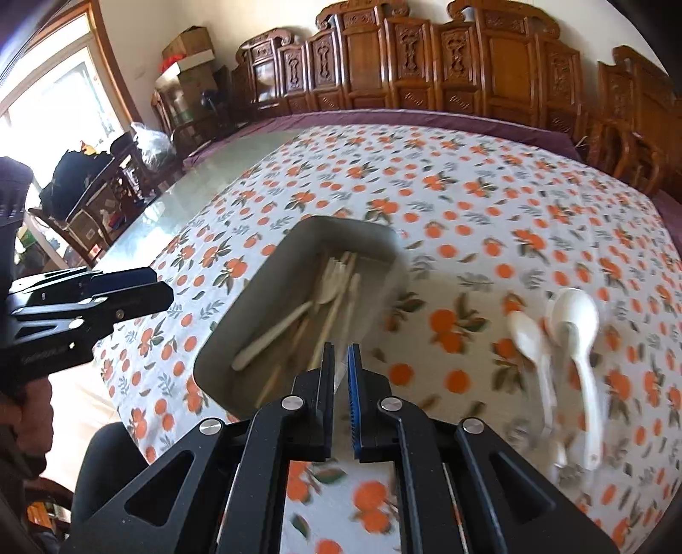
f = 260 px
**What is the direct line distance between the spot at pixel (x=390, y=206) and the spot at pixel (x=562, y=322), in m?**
0.266 meters

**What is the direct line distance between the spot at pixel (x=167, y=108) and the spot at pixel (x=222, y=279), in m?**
1.860 meters

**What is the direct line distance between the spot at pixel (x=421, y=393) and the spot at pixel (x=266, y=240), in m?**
0.286 meters

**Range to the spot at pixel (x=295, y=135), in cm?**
66.3 centimeters

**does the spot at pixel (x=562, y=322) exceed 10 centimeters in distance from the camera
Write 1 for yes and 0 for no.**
1

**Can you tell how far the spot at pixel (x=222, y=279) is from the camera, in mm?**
333 millimeters

